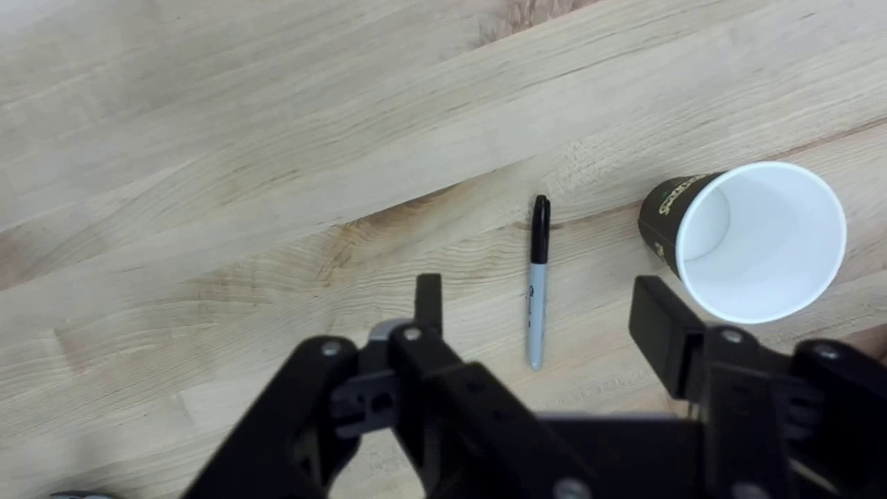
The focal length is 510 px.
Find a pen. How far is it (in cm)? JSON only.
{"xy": [540, 229], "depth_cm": 37.6}
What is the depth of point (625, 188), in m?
0.38
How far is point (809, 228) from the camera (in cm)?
29.7
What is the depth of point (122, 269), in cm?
40.5
